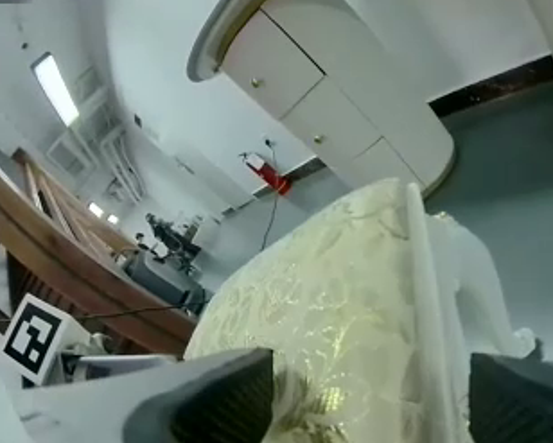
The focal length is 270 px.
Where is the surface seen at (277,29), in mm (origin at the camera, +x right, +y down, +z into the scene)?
(-23, -446, 571)

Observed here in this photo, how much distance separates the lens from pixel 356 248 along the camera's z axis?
0.361 feet

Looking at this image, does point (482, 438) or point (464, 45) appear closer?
point (482, 438)

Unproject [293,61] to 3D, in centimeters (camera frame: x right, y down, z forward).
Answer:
(2.3, -38.2, 60.5)

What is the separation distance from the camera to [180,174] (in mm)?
4371

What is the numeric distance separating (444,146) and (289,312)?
0.81 metres

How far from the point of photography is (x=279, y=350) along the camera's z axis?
0.357 feet

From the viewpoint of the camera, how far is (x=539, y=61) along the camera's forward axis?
513 millimetres

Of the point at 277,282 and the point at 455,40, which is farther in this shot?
the point at 455,40

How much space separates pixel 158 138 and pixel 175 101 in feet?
4.34

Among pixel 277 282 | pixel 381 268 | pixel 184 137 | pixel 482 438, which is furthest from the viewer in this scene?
pixel 184 137

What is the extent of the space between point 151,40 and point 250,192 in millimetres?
1821

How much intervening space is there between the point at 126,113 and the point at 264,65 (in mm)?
3745

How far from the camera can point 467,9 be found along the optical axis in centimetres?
57.3

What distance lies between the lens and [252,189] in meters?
3.08

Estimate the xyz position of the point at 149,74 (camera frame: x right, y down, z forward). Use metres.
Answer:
(-1.182, -1.261, 2.281)

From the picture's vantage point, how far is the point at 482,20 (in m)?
0.56

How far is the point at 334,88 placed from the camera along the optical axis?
24.47 inches

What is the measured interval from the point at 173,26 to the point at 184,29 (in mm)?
107

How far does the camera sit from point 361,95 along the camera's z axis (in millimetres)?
624

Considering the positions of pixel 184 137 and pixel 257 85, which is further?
pixel 184 137

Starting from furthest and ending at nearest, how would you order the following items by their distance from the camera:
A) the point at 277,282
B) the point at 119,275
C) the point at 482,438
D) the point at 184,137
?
the point at 184,137
the point at 119,275
the point at 277,282
the point at 482,438

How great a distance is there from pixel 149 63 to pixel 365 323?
2.69 metres
